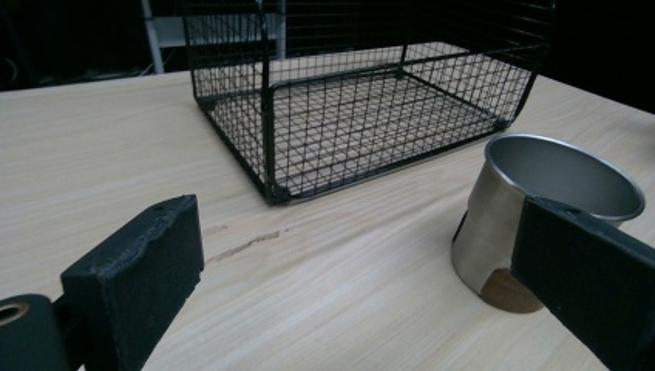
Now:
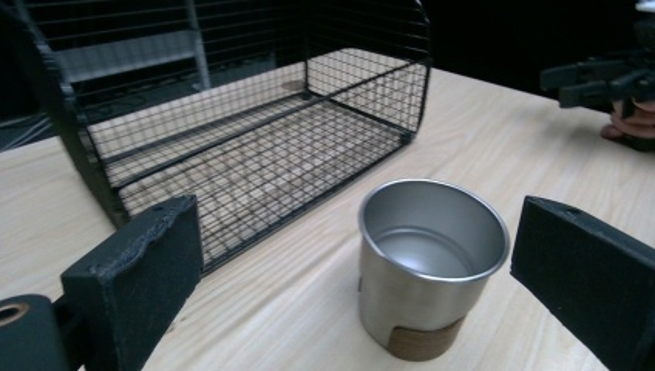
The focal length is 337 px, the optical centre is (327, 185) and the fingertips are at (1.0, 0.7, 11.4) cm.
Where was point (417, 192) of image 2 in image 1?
[538, 149]
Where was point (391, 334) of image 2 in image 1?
[490, 277]
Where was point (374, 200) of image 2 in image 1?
[497, 147]
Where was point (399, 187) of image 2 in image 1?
[521, 141]
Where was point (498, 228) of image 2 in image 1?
[628, 189]
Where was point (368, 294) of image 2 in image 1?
[474, 234]
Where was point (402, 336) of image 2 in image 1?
[503, 278]
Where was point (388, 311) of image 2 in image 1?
[495, 250]
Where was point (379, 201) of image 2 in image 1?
[502, 149]
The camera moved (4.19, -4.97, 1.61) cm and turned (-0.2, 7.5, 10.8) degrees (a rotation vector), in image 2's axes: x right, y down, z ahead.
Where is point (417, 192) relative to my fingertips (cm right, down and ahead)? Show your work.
Same point in image 1: (538, 149)
Lens distortion: small
With the camera's turn undone = (538, 149) rotated by (0.2, -7.5, -10.8) degrees = (472, 118)
Disparity in y = 118 - 192 = -74 px
Pixels from centre = 118 - 185 = -67 px
Depth = (focal length × move down - pixels from centre × move ahead) / disparity = (337 × (-4.97) - (-67) × 1.61) / (-74) = (-1674.89 - (-107.87)) / (-74) = -1567.02 / (-74) = 21.2 cm
Right of the camera = (x - centre x) × depth / focal length = (417 - 327) × 21.2 / 337 = 5.7 cm
Down from the camera = (y - centre y) × depth / focal length = (192 - 185) × 21.2 / 337 = 0.4 cm
From the fingertips = (right, down, depth) - fingertips = (5.7, 0.4, 21.2) - (1.0, 0.7, 11.4) = (4.7, -0.3, 9.8) cm
Between the fingers? no
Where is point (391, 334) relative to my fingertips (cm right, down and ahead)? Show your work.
Same point in image 1: (490, 277)
Lens distortion: small
With the camera's turn undone = (490, 277) rotated by (0.2, -7.5, -10.8) degrees = (452, 244)
Disparity in y = 244 - 334 = -90 px
Pixels from centre = 244 - 185 = 59 px
Depth = (focal length × move down - pixels from centre × move ahead) / disparity = (337 × (-4.97) - 59 × 1.61) / (-90) = (-1674.89 - 94.99) / (-90) = -1769.88 / (-90) = 19.7 cm
Right of the camera = (x - centre x) × depth / focal length = (391 - 327) × 19.7 / 337 = 3.7 cm
Down from the camera = (y - centre y) × depth / focal length = (334 - 185) × 19.7 / 337 = 8.7 cm
From the fingertips = (right, down, depth) - fingertips = (3.7, 8.7, 19.7) - (1.0, 0.7, 11.4) = (2.7, 8.0, 8.3) cm
Between the fingers? no
